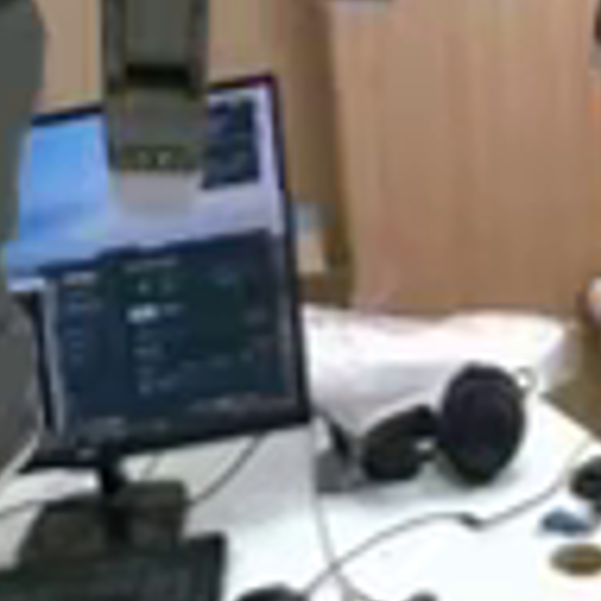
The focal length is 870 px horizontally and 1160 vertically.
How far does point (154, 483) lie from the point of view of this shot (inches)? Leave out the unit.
45.6
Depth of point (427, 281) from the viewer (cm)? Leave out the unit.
264.9
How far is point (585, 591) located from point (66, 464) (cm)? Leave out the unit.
60.5
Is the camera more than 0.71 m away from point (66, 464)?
yes
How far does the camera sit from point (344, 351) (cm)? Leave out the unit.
115.3
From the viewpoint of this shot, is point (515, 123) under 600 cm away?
yes
